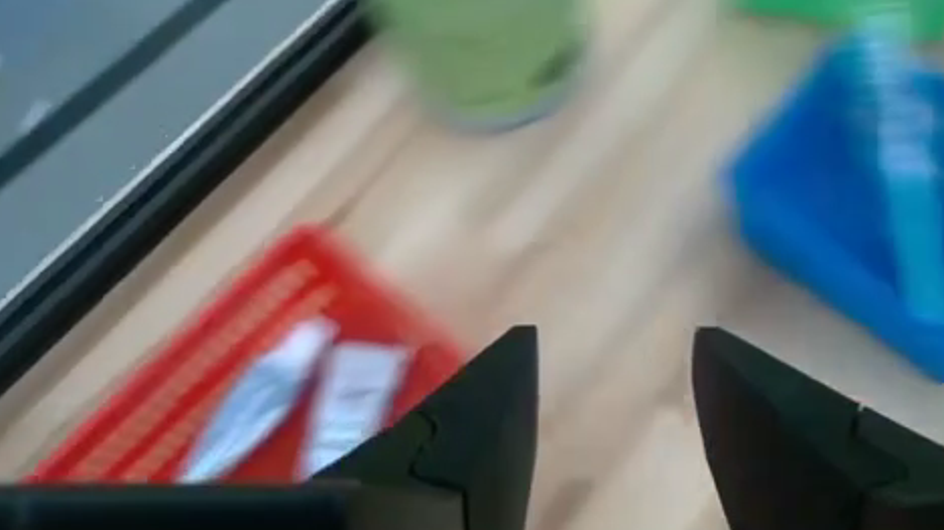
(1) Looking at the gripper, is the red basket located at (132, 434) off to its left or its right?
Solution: Left.
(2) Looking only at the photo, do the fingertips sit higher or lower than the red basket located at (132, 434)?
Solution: Higher.
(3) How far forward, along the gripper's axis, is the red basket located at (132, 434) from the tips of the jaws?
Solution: 0.125 m.
